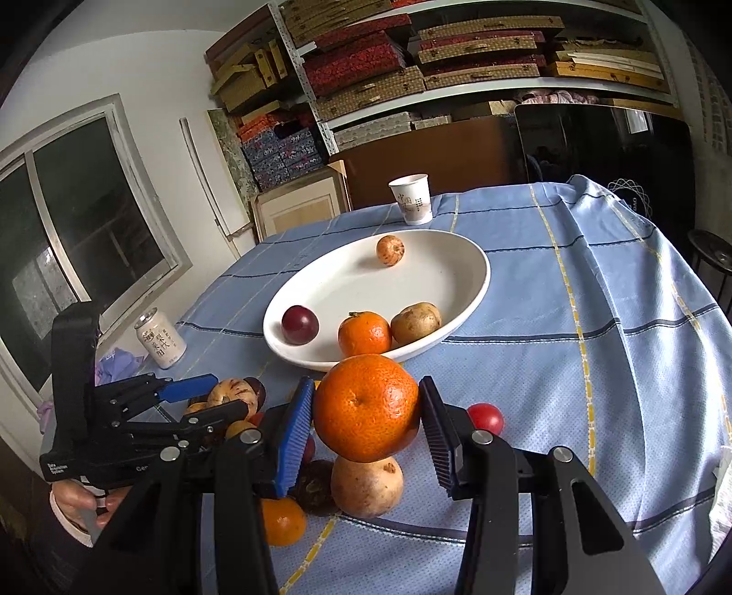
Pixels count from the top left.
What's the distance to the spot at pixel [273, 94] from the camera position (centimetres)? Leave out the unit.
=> 125.4
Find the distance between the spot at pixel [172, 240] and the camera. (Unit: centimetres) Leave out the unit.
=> 121.3
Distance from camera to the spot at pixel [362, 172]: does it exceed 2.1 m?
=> nope
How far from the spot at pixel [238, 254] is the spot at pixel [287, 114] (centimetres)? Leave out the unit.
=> 97.8
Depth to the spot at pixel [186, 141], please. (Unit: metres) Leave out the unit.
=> 1.129
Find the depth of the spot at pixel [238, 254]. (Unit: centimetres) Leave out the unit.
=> 157.0
